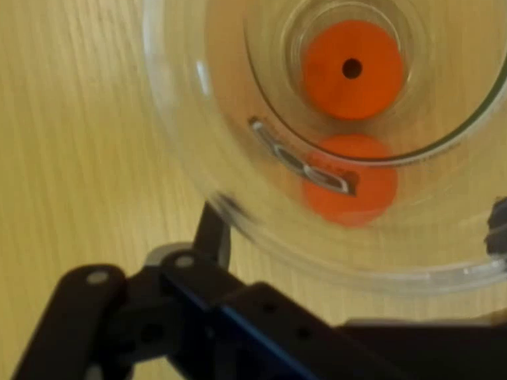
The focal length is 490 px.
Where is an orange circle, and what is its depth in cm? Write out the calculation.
Location: (352, 69)
Edge pixels: (302, 69), (403, 69)
Apparent size = 403 - 302 = 101 px
Physical size ~ 3.7 cm
Depth = focal length * physical size / apparent size = 490 * 3.7 / 101 = 18.0 cm
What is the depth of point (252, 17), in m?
0.188
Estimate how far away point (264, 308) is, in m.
0.091
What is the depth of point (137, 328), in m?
0.110
